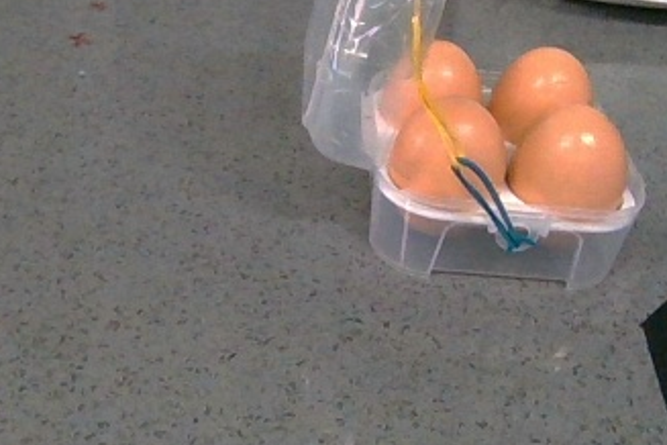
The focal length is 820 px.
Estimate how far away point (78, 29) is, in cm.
48.0
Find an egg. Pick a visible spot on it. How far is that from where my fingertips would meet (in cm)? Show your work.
Where the fingertips would meet: at (316, 308), depth ≈ 10.2 cm
Egg: at (570, 160), depth ≈ 29.1 cm
Forward = object depth - fingertip depth = 29.1 - 10.2 = 18.9 cm
Right of the fingertips ≈ 10.8 cm
Down from the fingertips ≈ -1.3 cm
Distance = sqrt(forward^2 + right^2 + down^2) = sqrt(18.9^2 + 10.8^2 + (-1.3)^2) = 21.8 cm
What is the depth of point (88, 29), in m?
0.480
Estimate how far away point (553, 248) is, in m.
0.298
